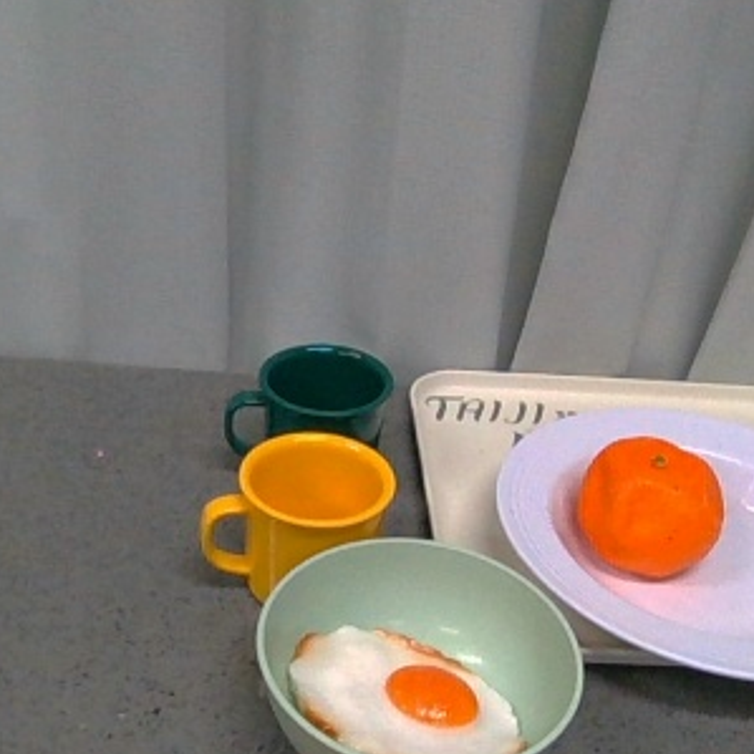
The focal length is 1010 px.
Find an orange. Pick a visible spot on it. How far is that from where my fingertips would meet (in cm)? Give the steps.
Where the fingertips would meet: pixel (395, 646), depth ≈ 10.2 cm
Orange: pixel (651, 510), depth ≈ 51.2 cm
Forward = object depth − fingertip depth = 51.2 − 10.2 = 41.0 cm
Right of the fingertips ≈ 17.2 cm
Down from the fingertips ≈ 0.5 cm
Distance = √(forward² + right² + down²) = √(41.0² + 17.2² + 0.5²) = 44.5 cm
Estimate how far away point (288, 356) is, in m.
0.588
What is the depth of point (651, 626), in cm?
48.6
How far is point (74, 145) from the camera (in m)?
0.631
